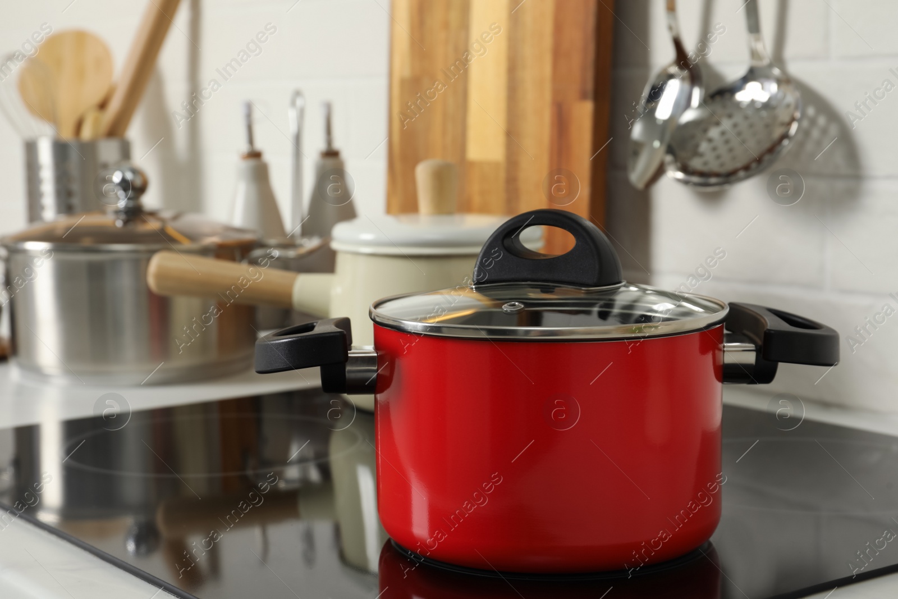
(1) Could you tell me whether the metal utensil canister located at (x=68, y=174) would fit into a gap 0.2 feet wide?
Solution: no
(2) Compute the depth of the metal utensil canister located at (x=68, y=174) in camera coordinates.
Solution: 4.3 feet
